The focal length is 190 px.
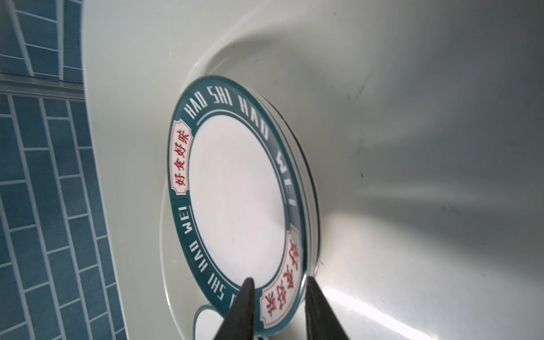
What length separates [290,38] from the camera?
0.350 ft

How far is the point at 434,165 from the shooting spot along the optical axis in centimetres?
8.4

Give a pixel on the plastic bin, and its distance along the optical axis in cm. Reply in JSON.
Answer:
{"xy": [367, 229], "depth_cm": 10.8}

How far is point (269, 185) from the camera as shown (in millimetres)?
128

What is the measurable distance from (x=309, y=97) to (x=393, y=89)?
0.143 feet

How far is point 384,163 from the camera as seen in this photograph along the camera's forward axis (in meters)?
0.097

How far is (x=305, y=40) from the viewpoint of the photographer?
0.102 meters

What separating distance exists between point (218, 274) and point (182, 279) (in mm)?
99

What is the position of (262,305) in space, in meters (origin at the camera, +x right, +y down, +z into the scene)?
(-0.010, 0.087, 0.139)

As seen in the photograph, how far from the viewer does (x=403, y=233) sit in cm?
9.7

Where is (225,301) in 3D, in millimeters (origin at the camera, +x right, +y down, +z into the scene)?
(-45, 102, 168)

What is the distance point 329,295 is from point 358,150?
94 millimetres

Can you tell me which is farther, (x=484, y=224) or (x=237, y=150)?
(x=237, y=150)

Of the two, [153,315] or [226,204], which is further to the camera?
[153,315]

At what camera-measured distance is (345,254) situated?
0.391 feet

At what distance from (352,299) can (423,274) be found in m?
0.046

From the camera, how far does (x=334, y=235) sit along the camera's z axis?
0.401ft

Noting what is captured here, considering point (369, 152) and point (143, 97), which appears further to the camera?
point (143, 97)
